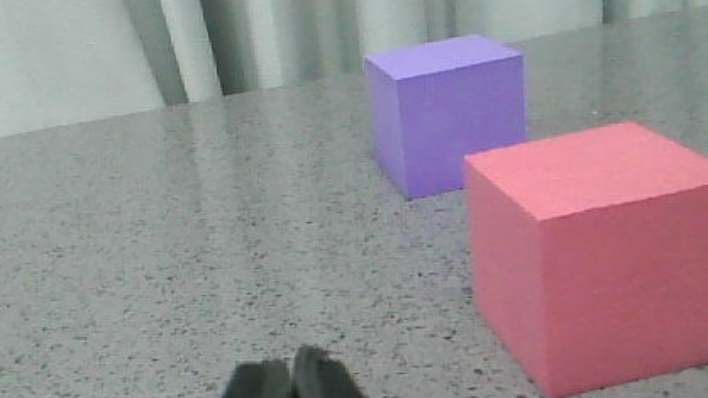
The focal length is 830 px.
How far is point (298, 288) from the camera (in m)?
0.332
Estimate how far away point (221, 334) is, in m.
0.308
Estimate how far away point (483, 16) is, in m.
0.662
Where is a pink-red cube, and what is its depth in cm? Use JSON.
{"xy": [608, 253], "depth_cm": 22.7}
